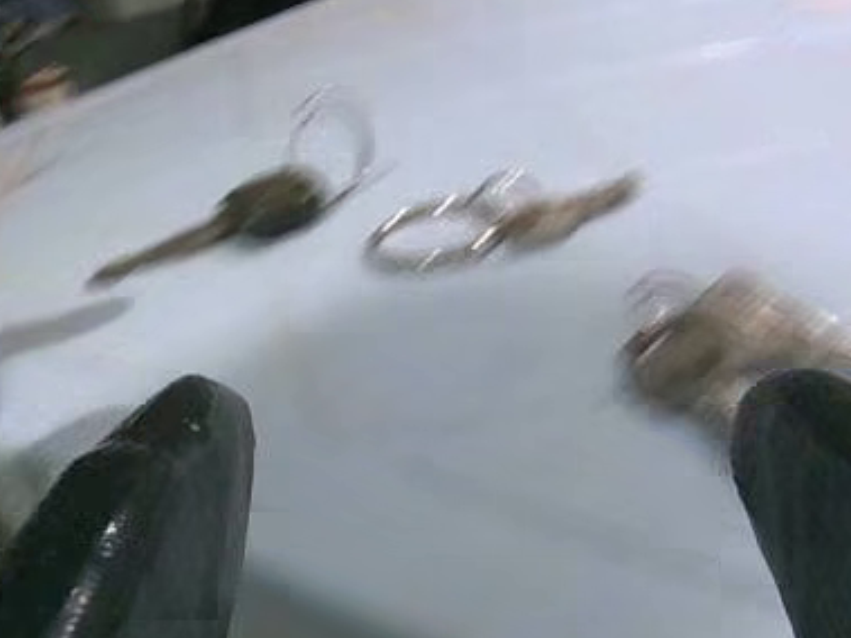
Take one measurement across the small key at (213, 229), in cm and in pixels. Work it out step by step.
Physical span ≈ 7.7 cm
Edge pixels: (91, 278), (324, 185)
Span in the image = √((324 - 91)² + (278 - 185)²) = 251 px
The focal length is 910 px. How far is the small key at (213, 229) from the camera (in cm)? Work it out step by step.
Depth = focal length · physical span / span in the image = 910 · 7.7 / 251 = 27.9 cm
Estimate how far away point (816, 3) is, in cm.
40.2
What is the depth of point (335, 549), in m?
0.164
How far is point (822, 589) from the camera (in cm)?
8.3
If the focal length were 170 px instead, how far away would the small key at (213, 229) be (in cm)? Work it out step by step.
Depth = focal length · physical span / span in the image = 170 · 7.7 / 251 = 5.2 cm
